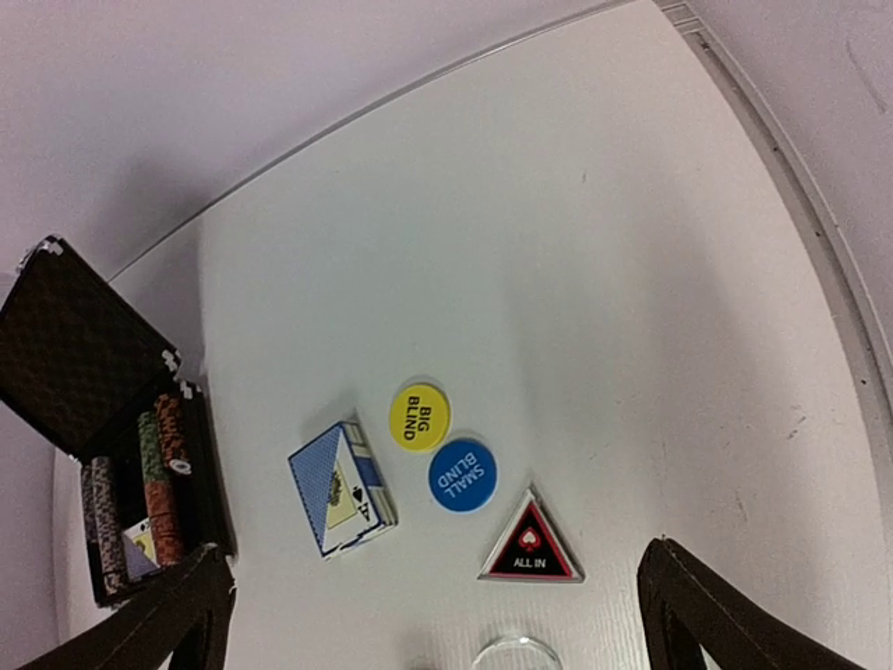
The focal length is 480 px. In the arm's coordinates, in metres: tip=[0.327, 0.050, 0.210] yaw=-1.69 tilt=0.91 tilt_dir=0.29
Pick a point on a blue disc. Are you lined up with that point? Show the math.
Blue disc: pixel (463, 466)
Spot straight below the gripper: (593, 523)
Gap right in the picture ≈ -0.086 m
Gap up in the picture ≈ 0.043 m
Picture right, in the arm's axes = (cos(yaw), sin(yaw)) = (cos(-1.69), sin(-1.69)) = (-0.119, -0.993)
Picture up, in the arm's axes = (-sin(yaw), cos(yaw)) = (0.993, -0.119)
Move = gap right × picture right + gap up × picture up = -0.086 × (-0.119, -0.993) + 0.043 × (0.993, -0.119) = (0.053, 0.080) m
New position = tip + move = (0.327, 0.050) + (0.053, 0.080) = (0.380, 0.130) m
Distance to move = √(0.053² + 0.080²) = 0.096 m
Lined up (within 0.02 m)? 0.096 ≥ 0.02, so no
